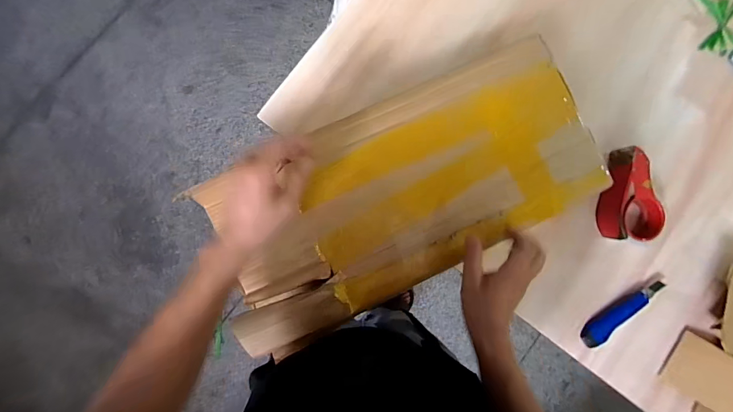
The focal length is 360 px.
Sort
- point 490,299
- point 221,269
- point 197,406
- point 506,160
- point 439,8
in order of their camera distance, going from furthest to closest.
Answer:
point 197,406
point 439,8
point 506,160
point 490,299
point 221,269

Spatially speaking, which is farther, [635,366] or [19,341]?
[19,341]

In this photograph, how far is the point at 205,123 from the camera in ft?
4.45

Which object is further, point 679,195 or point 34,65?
point 34,65

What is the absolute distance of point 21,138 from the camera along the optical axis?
122.9 centimetres

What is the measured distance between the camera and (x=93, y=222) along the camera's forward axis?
1277 millimetres

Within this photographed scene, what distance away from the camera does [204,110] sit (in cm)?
135.6

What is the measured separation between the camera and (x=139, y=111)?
1.32 metres

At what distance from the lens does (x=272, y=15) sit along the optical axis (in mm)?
1384

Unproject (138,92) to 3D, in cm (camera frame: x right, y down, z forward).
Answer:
(-85.5, -42.5, 132.9)

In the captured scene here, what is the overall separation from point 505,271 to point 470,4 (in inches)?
19.95

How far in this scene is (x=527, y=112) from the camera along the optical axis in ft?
1.70

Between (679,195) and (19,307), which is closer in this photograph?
(679,195)

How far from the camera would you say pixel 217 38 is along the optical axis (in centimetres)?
135.1

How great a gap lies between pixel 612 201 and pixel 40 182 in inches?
66.48

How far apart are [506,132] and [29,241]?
5.163ft

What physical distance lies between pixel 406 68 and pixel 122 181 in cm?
118.0

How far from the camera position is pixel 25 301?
1.29 metres

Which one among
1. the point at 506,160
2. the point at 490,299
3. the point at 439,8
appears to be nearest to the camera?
the point at 490,299

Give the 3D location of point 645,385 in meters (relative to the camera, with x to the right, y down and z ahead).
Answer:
(0.539, 0.347, 0.687)

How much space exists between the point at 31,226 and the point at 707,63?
6.327 ft

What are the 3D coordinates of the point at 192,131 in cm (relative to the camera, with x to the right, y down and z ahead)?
(-65.7, -28.0, 134.0)

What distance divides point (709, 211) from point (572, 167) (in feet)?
1.14
